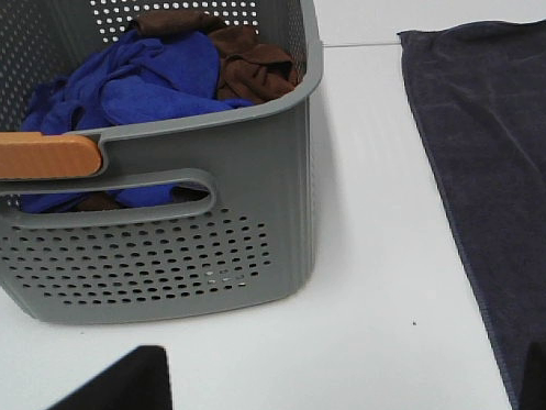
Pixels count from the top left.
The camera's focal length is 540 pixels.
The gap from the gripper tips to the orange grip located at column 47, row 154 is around 0.22 meters.
